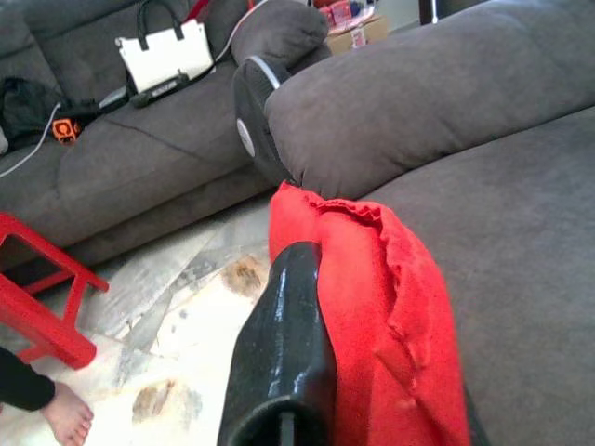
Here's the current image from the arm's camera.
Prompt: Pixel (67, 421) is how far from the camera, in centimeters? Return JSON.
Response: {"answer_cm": 93.3}

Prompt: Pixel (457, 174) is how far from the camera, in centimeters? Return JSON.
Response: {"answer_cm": 52.2}

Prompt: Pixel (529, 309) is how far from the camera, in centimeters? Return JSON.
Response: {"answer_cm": 34.5}

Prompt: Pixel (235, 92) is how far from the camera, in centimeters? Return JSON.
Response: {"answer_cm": 93.7}

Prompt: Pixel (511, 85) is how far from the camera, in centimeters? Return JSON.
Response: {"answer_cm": 55.8}

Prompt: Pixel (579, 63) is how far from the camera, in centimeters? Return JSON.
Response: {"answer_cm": 56.2}

